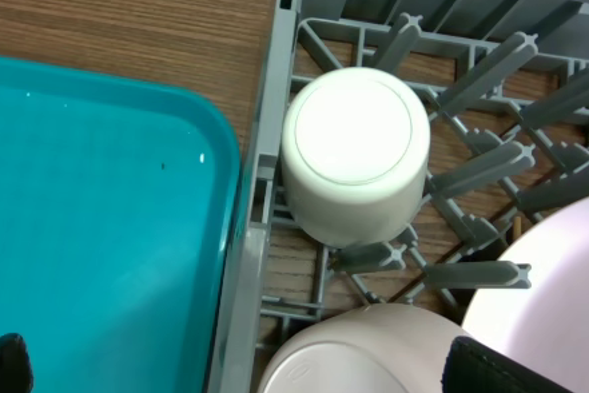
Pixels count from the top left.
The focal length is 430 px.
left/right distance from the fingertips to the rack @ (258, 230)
0.8 centimeters to the right.
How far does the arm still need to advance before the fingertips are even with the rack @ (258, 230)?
7.4 centimeters.
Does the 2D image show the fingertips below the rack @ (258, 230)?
Yes.
